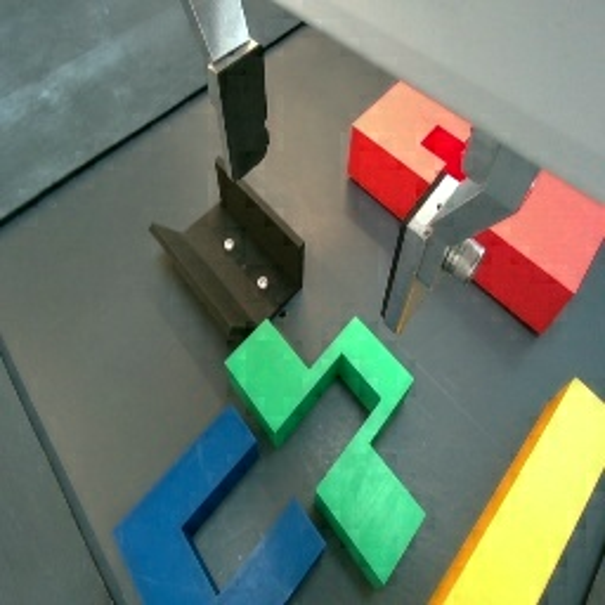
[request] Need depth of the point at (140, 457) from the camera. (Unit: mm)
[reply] About 289 mm from the camera.
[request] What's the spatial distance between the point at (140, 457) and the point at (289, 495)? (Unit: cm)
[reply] Estimated: 11.9 cm.
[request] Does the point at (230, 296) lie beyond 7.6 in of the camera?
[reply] yes
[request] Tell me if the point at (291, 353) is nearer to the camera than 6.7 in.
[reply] no
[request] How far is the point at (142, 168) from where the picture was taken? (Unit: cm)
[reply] The depth is 43.1 cm.
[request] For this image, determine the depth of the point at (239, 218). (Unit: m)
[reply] I'd say 0.377 m.
